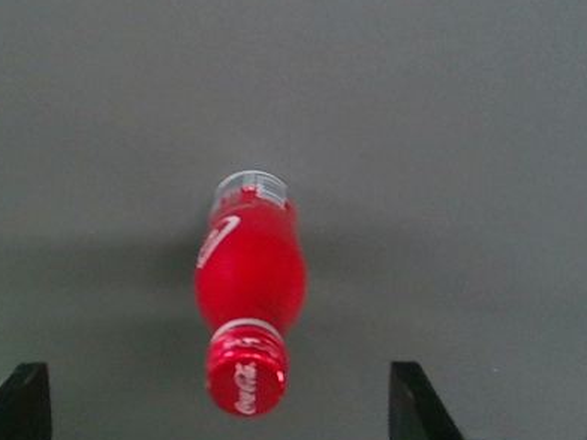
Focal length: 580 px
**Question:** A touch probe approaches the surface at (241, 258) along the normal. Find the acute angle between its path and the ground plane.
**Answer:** 20°

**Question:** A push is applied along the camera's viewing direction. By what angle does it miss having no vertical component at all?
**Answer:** 70°

